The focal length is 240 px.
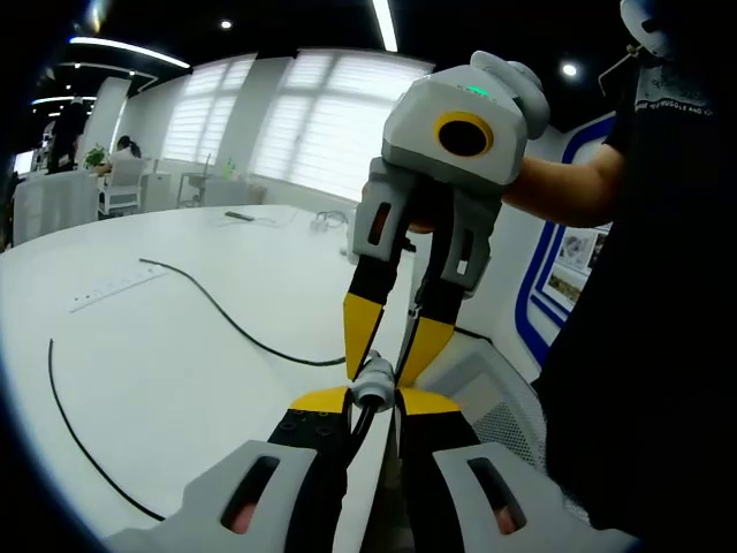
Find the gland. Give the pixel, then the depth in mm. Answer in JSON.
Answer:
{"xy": [371, 386], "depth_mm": 112}

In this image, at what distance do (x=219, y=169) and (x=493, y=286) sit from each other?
371.7 cm

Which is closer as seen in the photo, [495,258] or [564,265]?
[564,265]

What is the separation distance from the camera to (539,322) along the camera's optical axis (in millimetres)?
1663

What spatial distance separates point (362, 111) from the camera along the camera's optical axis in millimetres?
2152

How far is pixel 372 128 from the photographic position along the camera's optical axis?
7.176ft

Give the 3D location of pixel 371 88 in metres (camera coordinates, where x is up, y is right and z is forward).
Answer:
(2.072, -0.009, 2.059)

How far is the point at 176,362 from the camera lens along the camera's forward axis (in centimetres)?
25.6

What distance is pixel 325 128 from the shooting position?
89.41 inches

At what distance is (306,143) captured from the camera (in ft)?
7.71

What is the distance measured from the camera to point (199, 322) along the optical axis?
35.8cm

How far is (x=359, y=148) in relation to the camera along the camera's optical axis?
2268 mm

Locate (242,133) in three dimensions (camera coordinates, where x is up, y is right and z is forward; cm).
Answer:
(190.6, -169.8, 244.0)

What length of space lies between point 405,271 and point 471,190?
40.58 inches

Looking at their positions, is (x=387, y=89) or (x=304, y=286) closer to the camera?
(x=304, y=286)

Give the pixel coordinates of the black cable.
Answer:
(366,425)

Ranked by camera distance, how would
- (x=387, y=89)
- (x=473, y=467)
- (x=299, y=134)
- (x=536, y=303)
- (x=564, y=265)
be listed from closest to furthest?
(x=473, y=467) < (x=564, y=265) < (x=536, y=303) < (x=387, y=89) < (x=299, y=134)

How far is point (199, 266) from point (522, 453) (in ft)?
2.45

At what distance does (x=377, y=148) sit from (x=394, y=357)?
2.31 meters
